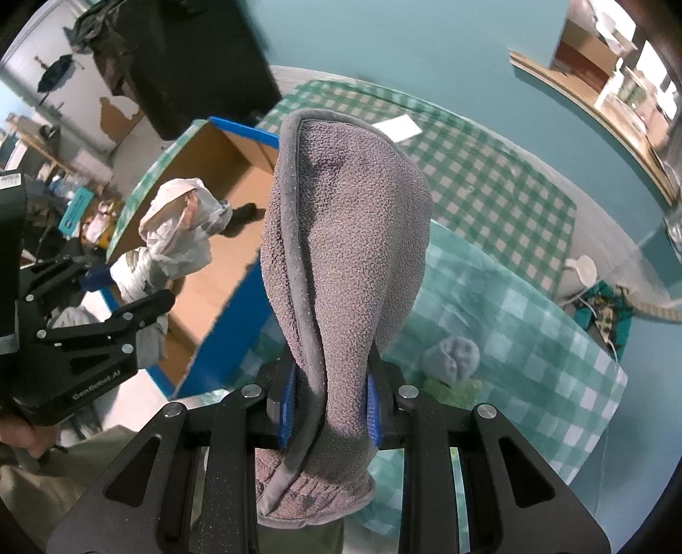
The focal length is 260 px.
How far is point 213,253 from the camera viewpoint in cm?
37.0

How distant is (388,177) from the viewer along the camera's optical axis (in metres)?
0.103

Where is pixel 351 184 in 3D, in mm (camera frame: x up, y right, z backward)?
(37, 8, -100)

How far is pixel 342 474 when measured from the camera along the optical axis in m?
0.090

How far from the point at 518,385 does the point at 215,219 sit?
0.366 meters

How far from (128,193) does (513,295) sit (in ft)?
7.444

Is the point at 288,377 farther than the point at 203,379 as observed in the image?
No

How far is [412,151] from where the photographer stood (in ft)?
2.336

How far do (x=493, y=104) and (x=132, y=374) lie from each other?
36.42 inches

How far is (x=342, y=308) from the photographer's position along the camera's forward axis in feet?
0.310

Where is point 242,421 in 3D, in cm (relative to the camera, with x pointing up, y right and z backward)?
(-4.1, -2.4, -6.3)

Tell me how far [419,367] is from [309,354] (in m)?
0.232

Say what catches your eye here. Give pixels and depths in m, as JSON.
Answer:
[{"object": "bag", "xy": [179, 230], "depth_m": 0.148}, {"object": "grey sock ball", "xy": [453, 358], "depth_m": 0.243}, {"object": "brown-grey fleece mitten", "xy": [341, 239], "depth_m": 0.097}]

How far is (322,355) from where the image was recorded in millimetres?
95

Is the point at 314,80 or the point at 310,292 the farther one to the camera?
the point at 314,80

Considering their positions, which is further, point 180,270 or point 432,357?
point 432,357

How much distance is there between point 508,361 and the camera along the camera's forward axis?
0.851 ft

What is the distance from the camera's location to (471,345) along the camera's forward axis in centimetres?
24.3
